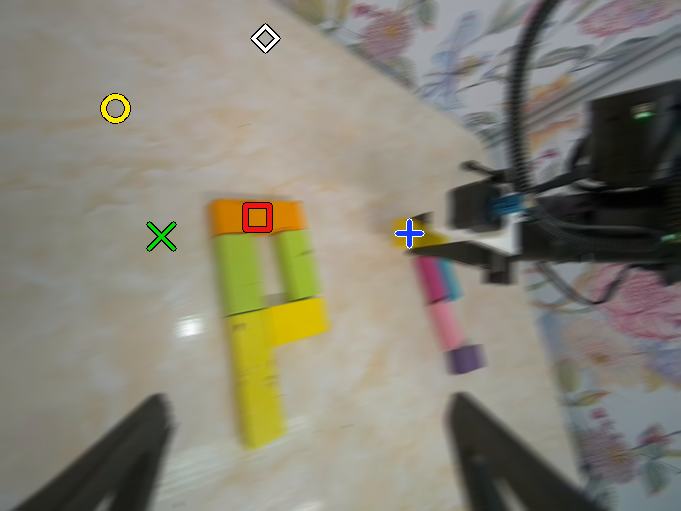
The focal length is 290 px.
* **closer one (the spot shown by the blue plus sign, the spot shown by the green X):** the spot shown by the green X
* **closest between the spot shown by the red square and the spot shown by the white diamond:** the spot shown by the red square
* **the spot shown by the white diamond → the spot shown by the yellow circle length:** 0.204 m
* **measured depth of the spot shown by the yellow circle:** 0.198 m
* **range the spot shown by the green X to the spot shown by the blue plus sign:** 0.233 m
